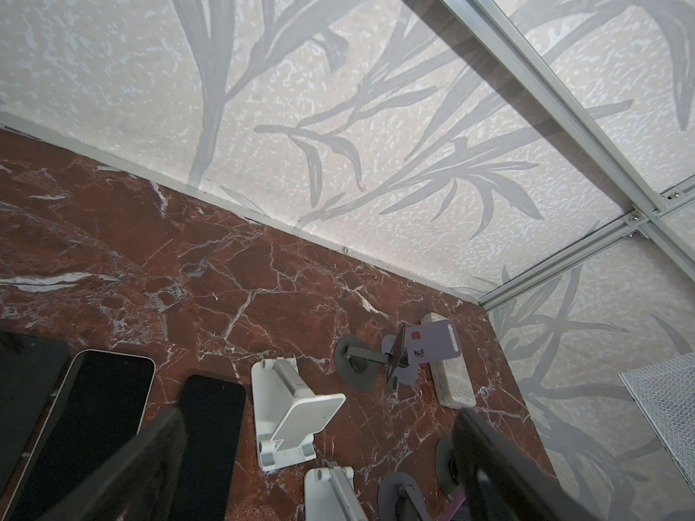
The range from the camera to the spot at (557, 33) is 40.2cm.
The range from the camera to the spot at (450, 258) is 73.7cm.
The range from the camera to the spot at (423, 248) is 69.3cm.
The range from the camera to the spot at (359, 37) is 36.5cm.
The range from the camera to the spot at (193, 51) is 34.0cm.
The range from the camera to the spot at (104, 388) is 25.3cm.
